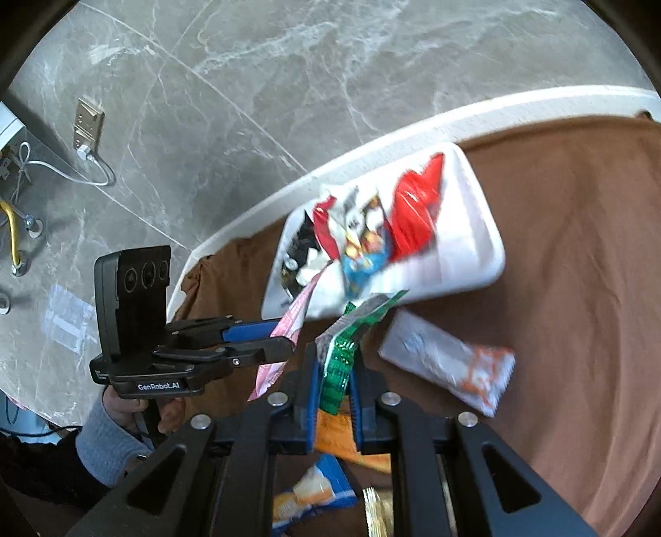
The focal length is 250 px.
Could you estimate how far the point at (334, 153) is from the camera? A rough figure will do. 316 millimeters.
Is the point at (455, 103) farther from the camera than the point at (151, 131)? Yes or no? No.
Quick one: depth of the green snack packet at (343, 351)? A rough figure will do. 100 millimeters.
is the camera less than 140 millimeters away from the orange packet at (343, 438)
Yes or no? No.
